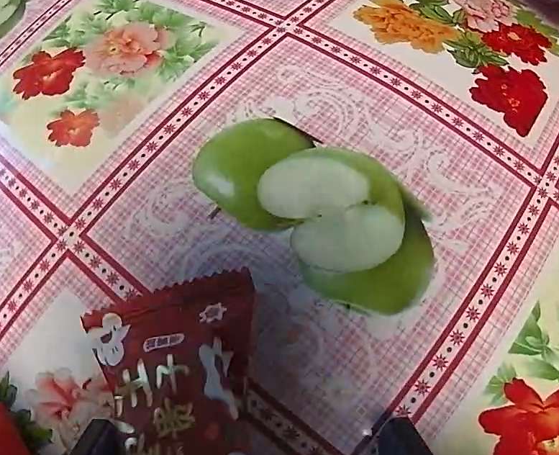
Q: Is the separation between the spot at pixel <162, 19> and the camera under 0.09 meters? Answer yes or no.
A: no
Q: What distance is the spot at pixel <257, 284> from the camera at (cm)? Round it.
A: Somewhere near 13 centimeters.
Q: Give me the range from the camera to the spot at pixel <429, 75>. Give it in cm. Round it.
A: 17 centimeters from the camera.
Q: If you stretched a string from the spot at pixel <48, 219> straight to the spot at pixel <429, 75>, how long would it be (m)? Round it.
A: Just about 0.16 meters.
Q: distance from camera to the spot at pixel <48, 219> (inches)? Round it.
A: Its depth is about 6 inches.
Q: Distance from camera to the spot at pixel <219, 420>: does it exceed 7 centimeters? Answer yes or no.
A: yes
